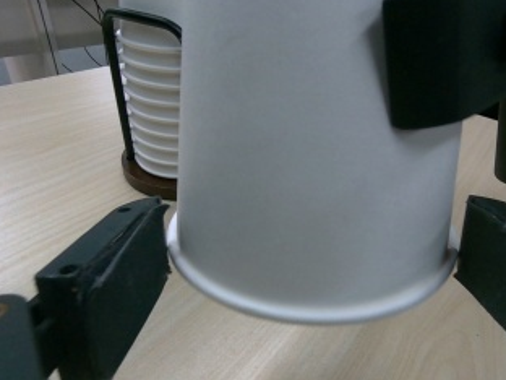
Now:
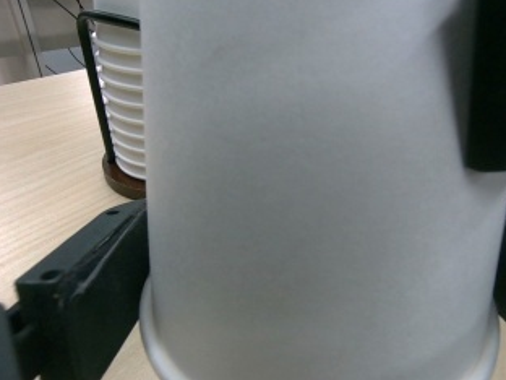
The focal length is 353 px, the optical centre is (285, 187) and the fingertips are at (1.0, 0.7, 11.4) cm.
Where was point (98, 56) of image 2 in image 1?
[121, 53]
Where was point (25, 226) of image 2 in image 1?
[47, 220]
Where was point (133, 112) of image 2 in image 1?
[153, 109]
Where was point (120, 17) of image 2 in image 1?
[146, 15]
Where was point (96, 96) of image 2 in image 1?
[118, 93]
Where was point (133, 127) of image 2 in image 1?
[153, 124]
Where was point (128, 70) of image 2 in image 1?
[149, 67]
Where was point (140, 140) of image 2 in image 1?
[158, 137]
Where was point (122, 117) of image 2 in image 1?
[142, 114]
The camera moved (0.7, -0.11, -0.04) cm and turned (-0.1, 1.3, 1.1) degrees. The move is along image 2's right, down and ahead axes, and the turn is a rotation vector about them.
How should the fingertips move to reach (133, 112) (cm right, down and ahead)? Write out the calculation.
In image 1: (153, 109)
Lens distortion: small
Corrected for the turn = (153, 109) rotated by (0.1, -1.3, -1.1) degrees = (142, 110)
Shift in x = 142 - 133 = 9 px, too small to triangulate
Depth by eye ≈ 23.2 cm
Right of the camera = (x - centre x) · depth / focal length = (133 - 285) · 23.2 / 353 = -10.0 cm
Down from the camera = (y - centre y) · depth / focal length = (112 - 187) · 23.2 / 353 = -4.9 cm
From the fingertips = (right, down, depth) - fingertips = (-10.0, -4.9, 23.2) - (1.0, 0.7, 11.4) = (-11.0, -5.6, 11.8) cm
Between the fingers? no
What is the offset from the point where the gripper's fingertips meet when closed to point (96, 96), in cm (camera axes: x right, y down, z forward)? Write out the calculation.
In image 1: (118, 93)
Lens distortion: small
Corrected for the turn = (118, 93) rotated by (0.1, -1.3, -1.1) degrees = (106, 95)
Shift in x = 106 - 96 = 10 px
Pixels from centre = 106 - 285 = -179 px
Depth = (focal length · move right - pixels from centre · move ahead) / shift = (353 · 0.7 - (-179) · (-0.04)) / 10 = (247.1 - 7.16) / 10 = 239.94 / 10 = 24.0 cm
Right of the camera ≈ -13.0 cm
Down from the camera ≈ -6.2 cm
From the fingertips = (right, down, depth) - fingertips = (-13.0, -6.2, 24.0) - (1.0, 0.7, 11.4) = (-14.0, -6.9, 12.6) cm
Between the fingers? no
